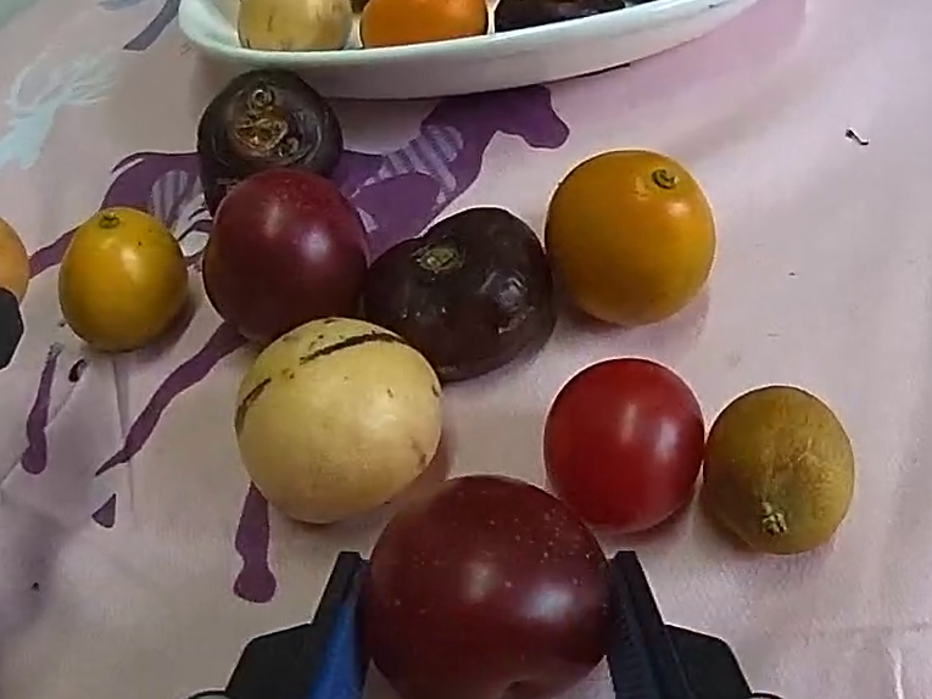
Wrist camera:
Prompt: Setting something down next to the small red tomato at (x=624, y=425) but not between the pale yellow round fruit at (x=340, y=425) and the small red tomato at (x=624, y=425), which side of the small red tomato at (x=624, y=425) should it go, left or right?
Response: Right

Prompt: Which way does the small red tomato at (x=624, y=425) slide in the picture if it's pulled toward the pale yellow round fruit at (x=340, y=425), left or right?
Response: Left

